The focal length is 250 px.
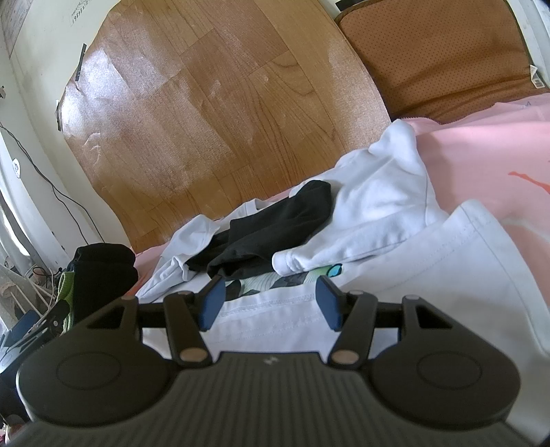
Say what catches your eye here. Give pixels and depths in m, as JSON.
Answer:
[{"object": "crumpled white garment", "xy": [378, 196], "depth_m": 0.205}, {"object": "wood-patterned sheet", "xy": [223, 102], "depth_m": 0.434}, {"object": "white printed T-shirt", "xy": [429, 275], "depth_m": 0.117}, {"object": "black garment", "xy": [275, 226], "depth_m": 0.263}]

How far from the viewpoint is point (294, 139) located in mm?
434

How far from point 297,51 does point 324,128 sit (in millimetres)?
140

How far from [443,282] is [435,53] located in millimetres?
361

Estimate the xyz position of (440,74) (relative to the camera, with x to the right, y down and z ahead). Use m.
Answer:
(0.256, -0.218, 0.283)

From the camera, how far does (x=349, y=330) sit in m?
0.065

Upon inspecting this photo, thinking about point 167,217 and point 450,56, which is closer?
point 450,56

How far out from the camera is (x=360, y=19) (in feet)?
0.945

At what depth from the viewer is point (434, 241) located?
0.134 metres

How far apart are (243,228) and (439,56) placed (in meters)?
0.395

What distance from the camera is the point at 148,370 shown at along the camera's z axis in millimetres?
46

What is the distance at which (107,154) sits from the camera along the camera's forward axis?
559mm

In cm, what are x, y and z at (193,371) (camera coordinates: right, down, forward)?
(-1.9, 3.7, 4.9)

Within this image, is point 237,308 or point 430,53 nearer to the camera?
point 237,308

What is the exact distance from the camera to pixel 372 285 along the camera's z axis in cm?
13.0

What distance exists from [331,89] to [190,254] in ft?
1.093

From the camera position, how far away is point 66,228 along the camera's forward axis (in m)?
0.682

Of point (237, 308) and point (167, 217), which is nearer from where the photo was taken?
point (237, 308)
